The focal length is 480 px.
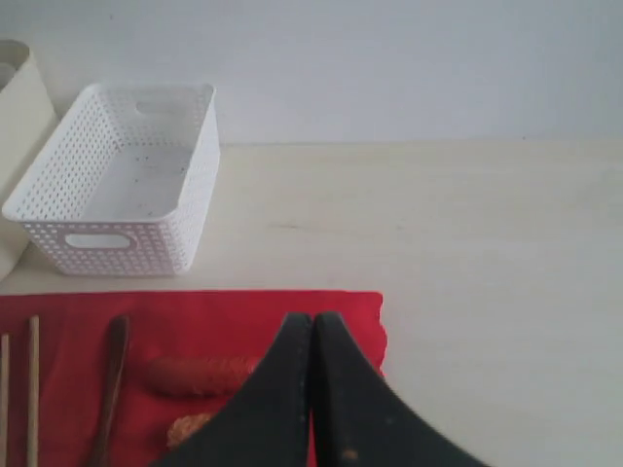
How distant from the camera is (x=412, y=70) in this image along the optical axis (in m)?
0.515

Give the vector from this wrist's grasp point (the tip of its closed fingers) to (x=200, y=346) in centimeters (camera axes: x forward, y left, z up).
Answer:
(27.2, 9.1, -7.4)

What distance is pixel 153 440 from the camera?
1.136ft

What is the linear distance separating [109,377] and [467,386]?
0.277 meters

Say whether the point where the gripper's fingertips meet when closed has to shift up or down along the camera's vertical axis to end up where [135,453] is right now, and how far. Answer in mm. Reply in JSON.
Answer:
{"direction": "down", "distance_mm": 134}

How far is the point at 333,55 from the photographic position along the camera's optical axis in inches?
19.88

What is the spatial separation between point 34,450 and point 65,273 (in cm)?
16.6

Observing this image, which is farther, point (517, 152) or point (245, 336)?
point (517, 152)

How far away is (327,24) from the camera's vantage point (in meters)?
0.480

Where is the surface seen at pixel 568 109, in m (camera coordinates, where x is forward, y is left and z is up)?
(0.547, -0.292, 0.119)

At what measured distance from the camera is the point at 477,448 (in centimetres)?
34.0

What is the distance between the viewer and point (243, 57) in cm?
51.0

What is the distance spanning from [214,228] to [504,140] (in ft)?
1.172

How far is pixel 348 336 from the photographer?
10.3 cm

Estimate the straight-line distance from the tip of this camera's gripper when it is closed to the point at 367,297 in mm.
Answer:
293

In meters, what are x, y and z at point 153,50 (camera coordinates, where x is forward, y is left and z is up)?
(0.507, 0.164, 0.173)

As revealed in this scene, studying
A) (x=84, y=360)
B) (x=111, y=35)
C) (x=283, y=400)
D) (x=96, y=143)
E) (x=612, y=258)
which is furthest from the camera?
(x=96, y=143)

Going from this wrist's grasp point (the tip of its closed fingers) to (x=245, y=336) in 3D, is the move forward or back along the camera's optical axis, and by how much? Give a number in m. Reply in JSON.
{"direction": "forward", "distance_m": 0.276}

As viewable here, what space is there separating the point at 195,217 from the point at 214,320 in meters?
0.106

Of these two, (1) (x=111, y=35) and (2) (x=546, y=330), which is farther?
(1) (x=111, y=35)

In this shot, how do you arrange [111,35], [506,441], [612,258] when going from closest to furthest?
[506,441]
[612,258]
[111,35]

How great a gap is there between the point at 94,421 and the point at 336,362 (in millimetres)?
336

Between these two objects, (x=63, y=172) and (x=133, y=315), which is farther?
(x=63, y=172)

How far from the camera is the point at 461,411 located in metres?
0.359

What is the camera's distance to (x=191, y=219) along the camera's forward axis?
1.473 ft

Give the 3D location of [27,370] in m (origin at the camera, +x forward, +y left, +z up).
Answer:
(0.385, 0.224, -0.124)

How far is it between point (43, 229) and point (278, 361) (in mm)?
376
